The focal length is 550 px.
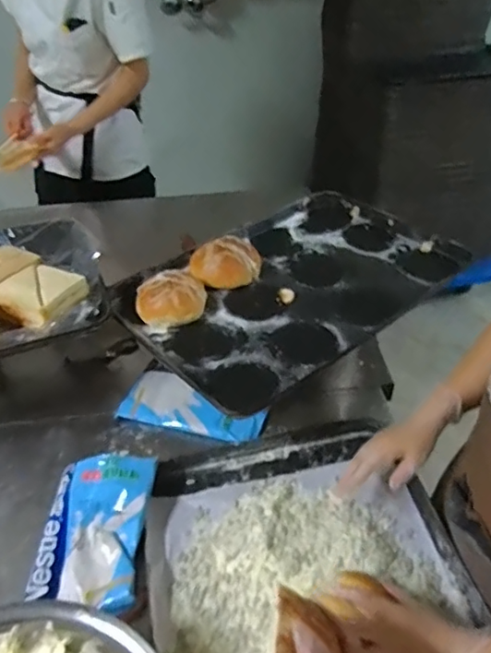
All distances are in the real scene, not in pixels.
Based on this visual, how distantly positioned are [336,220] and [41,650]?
3.084 feet

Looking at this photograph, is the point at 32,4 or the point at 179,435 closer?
the point at 179,435

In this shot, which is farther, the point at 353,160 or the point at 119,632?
the point at 353,160

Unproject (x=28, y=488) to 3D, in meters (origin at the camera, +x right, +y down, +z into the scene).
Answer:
(-0.346, 0.258, 0.881)

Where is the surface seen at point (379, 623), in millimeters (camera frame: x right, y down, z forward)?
(147, 326, 598)

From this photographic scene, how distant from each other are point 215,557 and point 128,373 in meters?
0.45

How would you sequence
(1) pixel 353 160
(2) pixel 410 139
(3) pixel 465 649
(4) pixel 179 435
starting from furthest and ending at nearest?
1. (1) pixel 353 160
2. (2) pixel 410 139
3. (4) pixel 179 435
4. (3) pixel 465 649

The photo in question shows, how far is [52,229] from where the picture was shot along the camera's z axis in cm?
114.7

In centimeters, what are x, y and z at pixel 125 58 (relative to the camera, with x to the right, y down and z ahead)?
(-29.9, -66.7, 137.9)

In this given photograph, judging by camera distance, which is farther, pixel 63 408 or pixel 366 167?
pixel 366 167

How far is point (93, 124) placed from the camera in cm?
151.3

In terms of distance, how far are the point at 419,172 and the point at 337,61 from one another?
0.69m

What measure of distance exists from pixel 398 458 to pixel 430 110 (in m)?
1.67

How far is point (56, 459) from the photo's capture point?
2.998ft

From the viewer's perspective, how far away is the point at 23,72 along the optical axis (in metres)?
1.65

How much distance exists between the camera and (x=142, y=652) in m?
0.57

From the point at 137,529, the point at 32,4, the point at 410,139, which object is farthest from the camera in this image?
the point at 410,139

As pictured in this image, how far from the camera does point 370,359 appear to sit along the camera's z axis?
1.05 m

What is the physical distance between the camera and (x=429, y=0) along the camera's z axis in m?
2.02

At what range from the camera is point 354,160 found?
2.32 m

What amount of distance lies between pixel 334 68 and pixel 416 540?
2.17m

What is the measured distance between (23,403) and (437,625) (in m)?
0.82

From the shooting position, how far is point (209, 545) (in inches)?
30.88
